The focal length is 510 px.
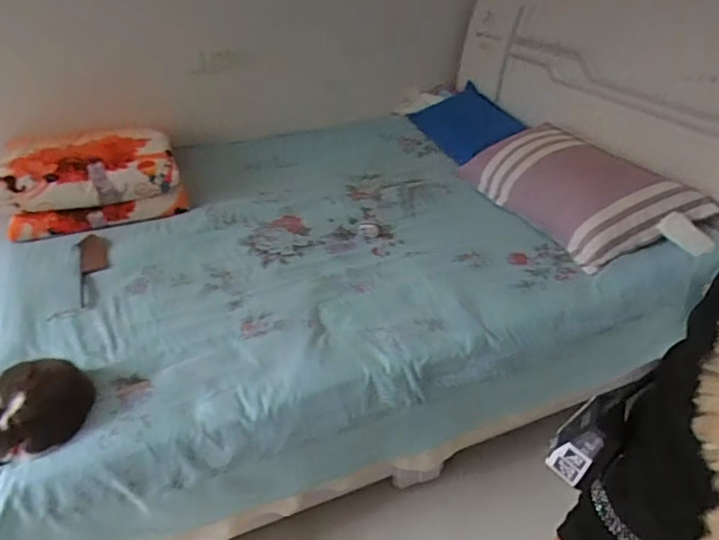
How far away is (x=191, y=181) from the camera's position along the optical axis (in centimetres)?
175.8

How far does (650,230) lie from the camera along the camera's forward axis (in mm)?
1451

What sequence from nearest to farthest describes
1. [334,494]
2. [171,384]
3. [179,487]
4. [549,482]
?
[179,487]
[171,384]
[334,494]
[549,482]

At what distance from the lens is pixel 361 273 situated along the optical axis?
4.834ft

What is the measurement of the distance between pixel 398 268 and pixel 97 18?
102.2 centimetres

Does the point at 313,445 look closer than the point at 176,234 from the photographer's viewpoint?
Yes

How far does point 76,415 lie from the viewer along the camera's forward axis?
3.317 feet

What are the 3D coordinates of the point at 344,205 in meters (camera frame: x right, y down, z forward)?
(-0.053, -0.214, 1.726)

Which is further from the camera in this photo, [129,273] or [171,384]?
[129,273]

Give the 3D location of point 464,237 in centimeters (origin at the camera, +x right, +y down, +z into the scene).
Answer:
(31.5, -9.7, 159.4)

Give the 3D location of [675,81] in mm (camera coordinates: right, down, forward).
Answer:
(878, -526, 1515)

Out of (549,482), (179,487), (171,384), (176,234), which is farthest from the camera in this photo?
(176,234)

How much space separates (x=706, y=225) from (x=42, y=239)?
76.21 inches

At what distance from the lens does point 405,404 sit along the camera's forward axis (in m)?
1.17

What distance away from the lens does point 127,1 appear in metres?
1.14

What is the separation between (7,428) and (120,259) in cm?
65.1

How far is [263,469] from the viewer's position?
1.07 m

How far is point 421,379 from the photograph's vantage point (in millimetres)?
1184

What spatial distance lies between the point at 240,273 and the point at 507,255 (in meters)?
0.78

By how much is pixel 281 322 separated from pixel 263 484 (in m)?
0.38

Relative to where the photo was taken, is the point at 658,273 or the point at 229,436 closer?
the point at 229,436

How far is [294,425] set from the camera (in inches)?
42.57

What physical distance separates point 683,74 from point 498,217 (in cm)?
60.8
